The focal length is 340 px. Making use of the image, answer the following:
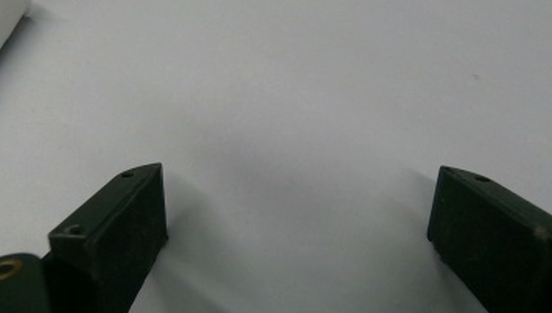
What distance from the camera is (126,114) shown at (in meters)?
0.12

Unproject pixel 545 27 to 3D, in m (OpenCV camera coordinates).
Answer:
(0.115, -0.055, 0.148)

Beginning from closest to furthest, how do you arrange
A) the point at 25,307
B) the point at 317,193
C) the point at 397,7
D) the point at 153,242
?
1. the point at 25,307
2. the point at 153,242
3. the point at 317,193
4. the point at 397,7

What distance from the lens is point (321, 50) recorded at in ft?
0.45

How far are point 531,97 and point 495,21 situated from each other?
0.04m

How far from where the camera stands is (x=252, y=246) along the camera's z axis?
0.10m

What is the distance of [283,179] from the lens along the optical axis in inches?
4.35

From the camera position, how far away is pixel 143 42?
138mm

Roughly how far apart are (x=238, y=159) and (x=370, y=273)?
0.176ft

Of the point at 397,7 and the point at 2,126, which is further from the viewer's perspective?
the point at 397,7

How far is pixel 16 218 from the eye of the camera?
101 mm

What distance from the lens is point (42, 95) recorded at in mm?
124

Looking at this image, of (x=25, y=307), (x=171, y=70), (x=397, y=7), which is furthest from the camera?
(x=397, y=7)

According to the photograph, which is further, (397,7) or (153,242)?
(397,7)

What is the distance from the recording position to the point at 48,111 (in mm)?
121

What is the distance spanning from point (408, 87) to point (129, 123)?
0.342 ft

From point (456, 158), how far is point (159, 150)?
0.10 m

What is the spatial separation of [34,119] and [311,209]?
0.10m

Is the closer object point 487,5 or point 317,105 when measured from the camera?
point 317,105

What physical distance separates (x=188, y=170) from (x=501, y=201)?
8.5 cm

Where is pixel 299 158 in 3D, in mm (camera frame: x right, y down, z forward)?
(8, 1, 115)

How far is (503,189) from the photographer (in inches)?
2.86

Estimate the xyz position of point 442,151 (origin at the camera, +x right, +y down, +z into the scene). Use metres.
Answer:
(0.057, -0.002, 0.117)
